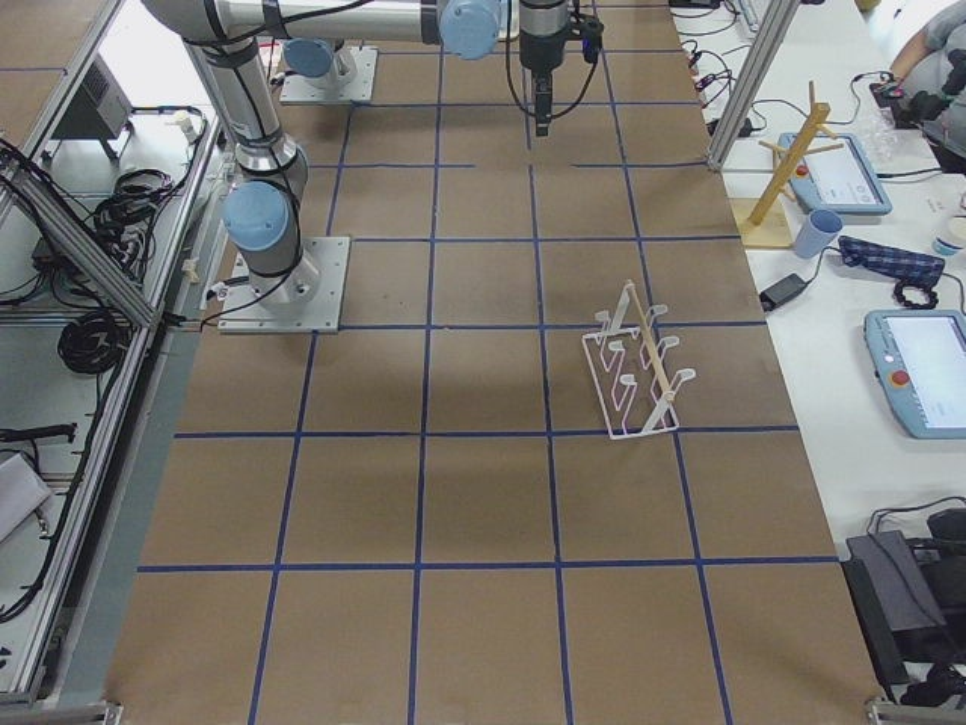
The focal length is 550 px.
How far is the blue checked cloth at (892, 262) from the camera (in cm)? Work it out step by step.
Physical span ≈ 24.3 cm
Opposite edges: (839, 249), (944, 274)
Span in the image = sqrt((944 - 839)^2 + (274 - 249)^2) = 108 px
Distance from the camera = focal length * physical span / span in the image = 550 * 24.3 / 108 = 123.8 cm
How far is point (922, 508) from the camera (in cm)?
105.4
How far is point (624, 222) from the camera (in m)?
1.318
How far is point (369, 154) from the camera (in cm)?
144.4
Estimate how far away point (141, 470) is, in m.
1.862
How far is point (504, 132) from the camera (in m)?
1.490
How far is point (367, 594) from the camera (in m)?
0.924
